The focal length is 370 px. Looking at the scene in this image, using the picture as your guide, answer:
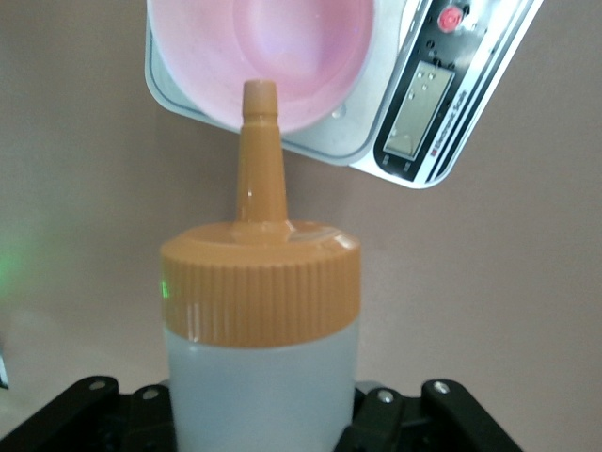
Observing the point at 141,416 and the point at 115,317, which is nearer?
the point at 141,416

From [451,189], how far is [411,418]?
192 millimetres

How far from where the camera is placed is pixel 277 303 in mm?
70

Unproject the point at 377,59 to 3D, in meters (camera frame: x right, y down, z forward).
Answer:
(0.040, -0.090, 0.194)

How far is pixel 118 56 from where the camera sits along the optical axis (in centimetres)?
25.7

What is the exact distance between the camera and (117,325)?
1.346 feet

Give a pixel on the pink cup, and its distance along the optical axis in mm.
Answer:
(292, 47), 191 mm

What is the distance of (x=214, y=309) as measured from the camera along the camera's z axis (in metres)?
0.07

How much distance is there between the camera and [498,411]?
1.182 ft

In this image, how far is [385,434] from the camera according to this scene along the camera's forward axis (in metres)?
0.10

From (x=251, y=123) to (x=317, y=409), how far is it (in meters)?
0.07

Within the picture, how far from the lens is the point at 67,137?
0.30m

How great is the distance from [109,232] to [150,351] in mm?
162

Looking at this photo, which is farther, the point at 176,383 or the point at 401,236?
the point at 401,236

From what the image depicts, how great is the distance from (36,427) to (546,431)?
0.44 m

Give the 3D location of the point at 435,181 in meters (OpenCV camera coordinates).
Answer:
(0.086, -0.030, 0.237)

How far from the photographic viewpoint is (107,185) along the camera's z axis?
12.39 inches

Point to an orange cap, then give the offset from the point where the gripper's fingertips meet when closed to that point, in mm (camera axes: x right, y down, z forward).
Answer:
(261, 292), offset (3, -47, -94)
